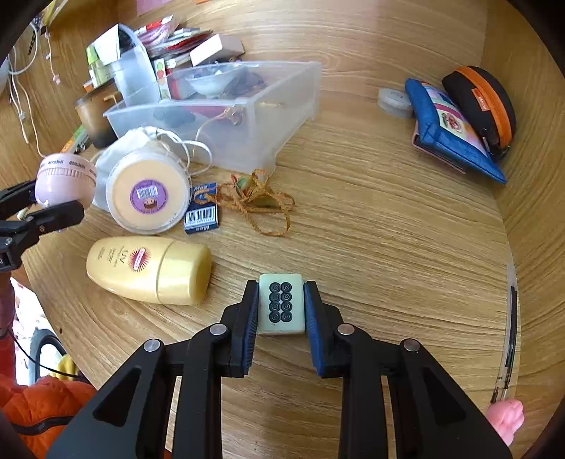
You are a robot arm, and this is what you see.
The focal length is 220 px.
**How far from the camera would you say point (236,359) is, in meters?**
The depth is 0.064 meters.

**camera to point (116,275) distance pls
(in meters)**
It's roughly 0.114 meters from the lens.

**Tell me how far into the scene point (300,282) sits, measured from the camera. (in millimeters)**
It's 114 millimeters away.

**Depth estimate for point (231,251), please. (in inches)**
I'd estimate 5.9 inches.

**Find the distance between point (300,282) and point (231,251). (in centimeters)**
About 6.0 centimeters, straight-line.

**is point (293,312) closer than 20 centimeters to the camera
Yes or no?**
Yes

